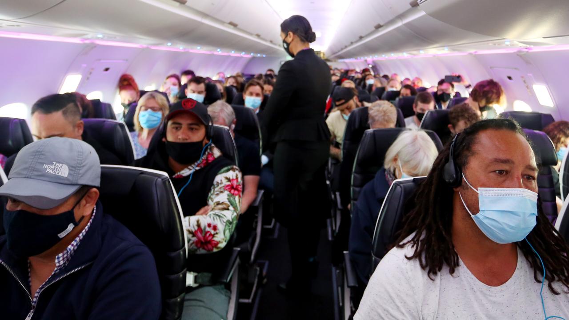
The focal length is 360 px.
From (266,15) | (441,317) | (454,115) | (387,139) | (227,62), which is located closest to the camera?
(441,317)

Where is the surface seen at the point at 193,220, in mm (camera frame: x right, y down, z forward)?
(-508, 339, 1995)

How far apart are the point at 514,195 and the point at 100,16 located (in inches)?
156

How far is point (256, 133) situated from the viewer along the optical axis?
147 inches

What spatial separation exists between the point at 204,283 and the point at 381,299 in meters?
1.15

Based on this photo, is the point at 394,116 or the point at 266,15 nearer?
the point at 394,116

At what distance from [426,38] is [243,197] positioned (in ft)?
12.6

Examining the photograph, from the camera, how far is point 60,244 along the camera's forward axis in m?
1.37

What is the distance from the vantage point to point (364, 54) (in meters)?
13.0

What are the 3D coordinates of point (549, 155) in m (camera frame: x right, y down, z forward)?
(2.22, -0.04, 2.99)

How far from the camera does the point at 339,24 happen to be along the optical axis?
10.7m

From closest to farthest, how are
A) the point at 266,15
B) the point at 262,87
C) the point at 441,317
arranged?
1. the point at 441,317
2. the point at 262,87
3. the point at 266,15

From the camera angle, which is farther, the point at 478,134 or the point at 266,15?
the point at 266,15

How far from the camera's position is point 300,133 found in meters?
2.97

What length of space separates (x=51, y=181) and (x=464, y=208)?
156cm

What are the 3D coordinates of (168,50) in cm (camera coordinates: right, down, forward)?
(-307, -291, 948)

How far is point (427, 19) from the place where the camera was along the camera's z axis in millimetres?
4012

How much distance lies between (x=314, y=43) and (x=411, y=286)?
21.0m

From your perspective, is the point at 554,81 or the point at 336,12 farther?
the point at 336,12

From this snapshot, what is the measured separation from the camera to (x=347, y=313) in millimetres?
2264

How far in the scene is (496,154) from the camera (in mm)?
1290

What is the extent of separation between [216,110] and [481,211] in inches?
103

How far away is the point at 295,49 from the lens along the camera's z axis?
2.95 metres
